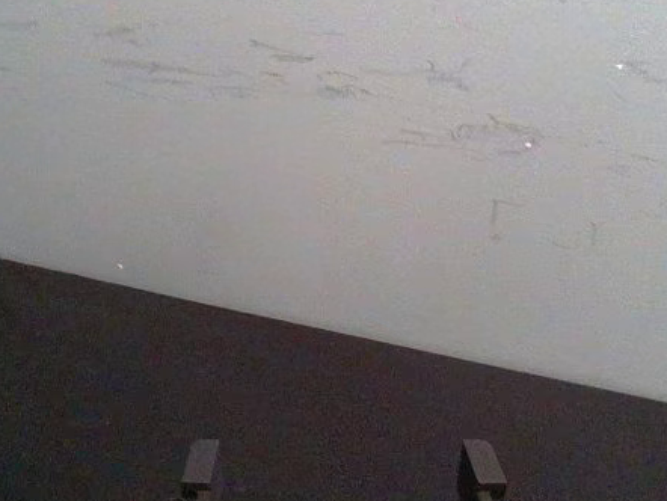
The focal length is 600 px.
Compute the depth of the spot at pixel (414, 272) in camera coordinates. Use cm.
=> 40.4 centimeters
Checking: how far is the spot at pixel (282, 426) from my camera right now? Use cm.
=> 32.9 centimeters
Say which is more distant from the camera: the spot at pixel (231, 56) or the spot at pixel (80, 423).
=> The spot at pixel (231, 56)
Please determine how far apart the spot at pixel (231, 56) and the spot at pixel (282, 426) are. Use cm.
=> 22.4 centimeters
